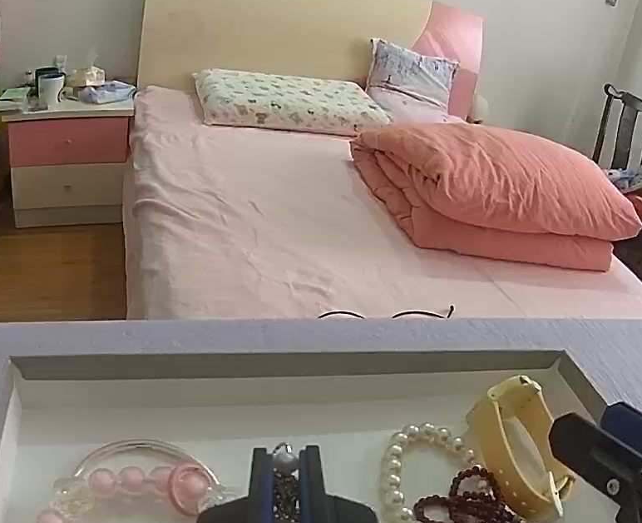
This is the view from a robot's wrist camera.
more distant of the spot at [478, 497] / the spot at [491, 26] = the spot at [491, 26]
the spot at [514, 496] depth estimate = 22 centimetres
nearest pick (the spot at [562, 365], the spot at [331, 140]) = the spot at [562, 365]
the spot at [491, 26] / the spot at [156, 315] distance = 219 centimetres
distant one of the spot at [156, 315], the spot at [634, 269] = the spot at [634, 269]
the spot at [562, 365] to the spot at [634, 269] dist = 232 centimetres
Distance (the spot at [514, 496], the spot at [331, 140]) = 155 centimetres
